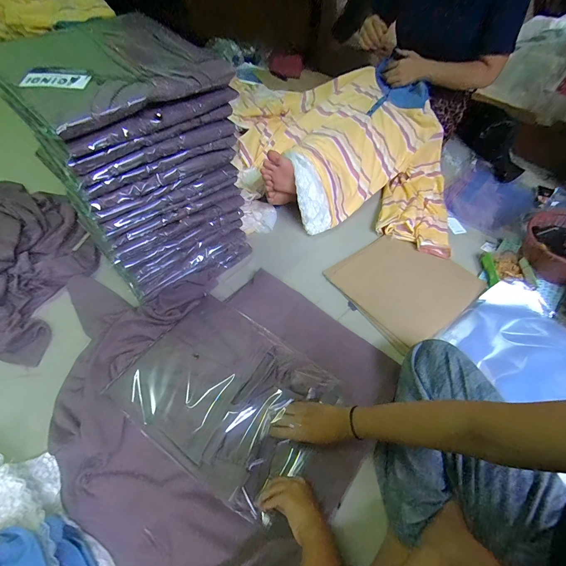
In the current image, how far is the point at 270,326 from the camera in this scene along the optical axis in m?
0.612

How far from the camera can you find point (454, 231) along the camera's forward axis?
2.751ft

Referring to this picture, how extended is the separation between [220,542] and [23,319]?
560mm

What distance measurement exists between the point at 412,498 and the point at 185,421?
36.0 cm

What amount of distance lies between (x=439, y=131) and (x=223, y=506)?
3.505ft

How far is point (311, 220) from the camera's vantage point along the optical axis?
2.571 ft

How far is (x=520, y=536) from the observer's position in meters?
0.354

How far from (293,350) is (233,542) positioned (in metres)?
0.298

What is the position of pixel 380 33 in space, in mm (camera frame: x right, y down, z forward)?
(262, -675, 801)

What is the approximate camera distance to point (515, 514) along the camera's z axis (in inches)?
14.49

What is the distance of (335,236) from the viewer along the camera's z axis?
83.4 centimetres

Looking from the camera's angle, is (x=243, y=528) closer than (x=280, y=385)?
Yes

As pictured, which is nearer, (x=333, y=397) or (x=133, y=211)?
(x=133, y=211)

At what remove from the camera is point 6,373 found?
0.574 metres

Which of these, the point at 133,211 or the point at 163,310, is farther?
the point at 163,310

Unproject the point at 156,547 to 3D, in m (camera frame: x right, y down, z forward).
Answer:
(-0.181, 0.378, 0.422)

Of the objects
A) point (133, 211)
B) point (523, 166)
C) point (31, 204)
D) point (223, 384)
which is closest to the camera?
point (133, 211)

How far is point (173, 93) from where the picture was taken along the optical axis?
40.0cm

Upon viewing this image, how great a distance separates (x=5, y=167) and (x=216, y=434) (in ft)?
3.564

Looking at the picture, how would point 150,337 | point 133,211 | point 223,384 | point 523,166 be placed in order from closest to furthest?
point 133,211
point 223,384
point 150,337
point 523,166

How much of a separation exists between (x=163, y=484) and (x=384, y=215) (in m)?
0.765

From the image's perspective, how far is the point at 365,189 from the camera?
2.820 ft

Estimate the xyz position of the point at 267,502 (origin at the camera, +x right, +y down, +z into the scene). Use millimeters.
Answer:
(-23, 320, 432)
